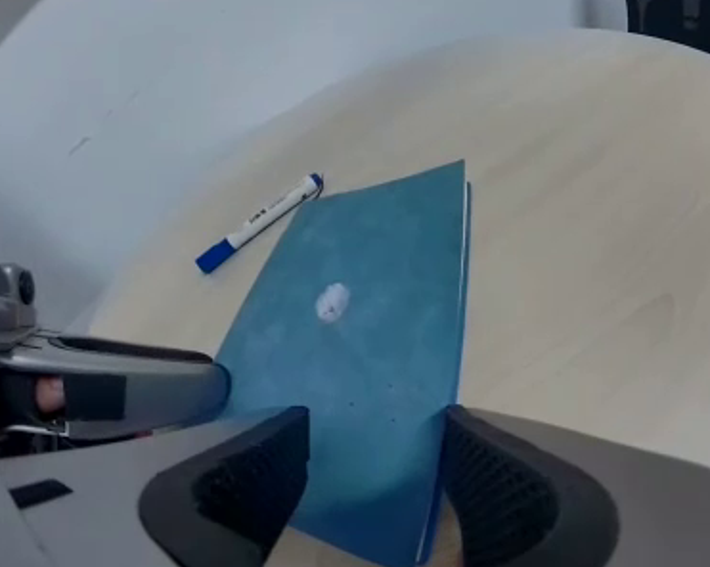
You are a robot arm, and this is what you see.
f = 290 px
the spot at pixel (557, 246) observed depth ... 132 mm.
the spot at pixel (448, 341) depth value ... 125 mm.
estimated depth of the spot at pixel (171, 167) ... 639 mm.
